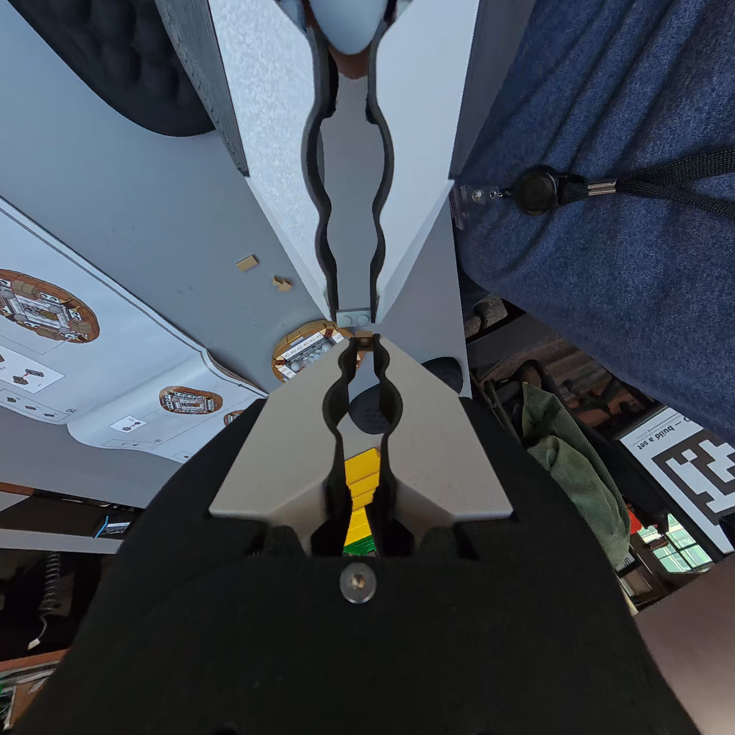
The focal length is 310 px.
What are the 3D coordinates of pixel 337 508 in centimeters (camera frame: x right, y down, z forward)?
(-0.8, 3.6, 7.8)

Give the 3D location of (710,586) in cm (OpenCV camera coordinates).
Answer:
(23.6, 15.0, 21.2)

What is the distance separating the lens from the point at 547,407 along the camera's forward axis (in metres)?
1.158

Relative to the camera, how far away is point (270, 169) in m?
0.098

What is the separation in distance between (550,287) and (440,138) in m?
0.227

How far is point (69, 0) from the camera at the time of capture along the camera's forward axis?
0.433ft

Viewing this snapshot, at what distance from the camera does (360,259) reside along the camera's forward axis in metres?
0.290

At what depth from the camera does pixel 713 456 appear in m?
0.628

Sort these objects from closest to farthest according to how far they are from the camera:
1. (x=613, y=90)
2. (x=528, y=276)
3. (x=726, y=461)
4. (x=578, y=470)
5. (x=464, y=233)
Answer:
(x=613, y=90)
(x=528, y=276)
(x=464, y=233)
(x=726, y=461)
(x=578, y=470)

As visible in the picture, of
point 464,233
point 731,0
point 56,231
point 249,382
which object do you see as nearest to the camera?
point 731,0

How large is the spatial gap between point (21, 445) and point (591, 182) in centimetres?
56.7

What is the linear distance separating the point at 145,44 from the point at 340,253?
163mm

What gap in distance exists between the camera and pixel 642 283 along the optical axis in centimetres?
21.5

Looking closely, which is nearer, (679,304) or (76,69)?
(76,69)

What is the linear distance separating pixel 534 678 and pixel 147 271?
30.0cm

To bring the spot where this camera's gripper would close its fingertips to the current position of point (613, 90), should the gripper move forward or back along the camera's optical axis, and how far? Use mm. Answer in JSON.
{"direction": "forward", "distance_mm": 30}

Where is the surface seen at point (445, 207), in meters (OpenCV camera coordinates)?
(0.070, -0.144, 0.276)

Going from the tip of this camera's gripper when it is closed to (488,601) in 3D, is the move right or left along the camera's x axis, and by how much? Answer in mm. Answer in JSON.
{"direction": "right", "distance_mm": 19}

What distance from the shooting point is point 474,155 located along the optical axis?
257 millimetres

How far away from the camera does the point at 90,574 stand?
6.035 ft

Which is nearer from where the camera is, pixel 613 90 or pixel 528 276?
pixel 613 90

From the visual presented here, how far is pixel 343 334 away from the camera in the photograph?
12.99 inches

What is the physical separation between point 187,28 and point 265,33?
20 millimetres

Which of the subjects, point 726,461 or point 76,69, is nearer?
point 76,69

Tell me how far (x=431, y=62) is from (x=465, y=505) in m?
0.112

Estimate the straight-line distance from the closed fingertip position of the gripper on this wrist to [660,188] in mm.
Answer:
188

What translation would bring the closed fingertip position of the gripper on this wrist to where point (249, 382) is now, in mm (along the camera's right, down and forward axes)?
(-138, 32, 208)
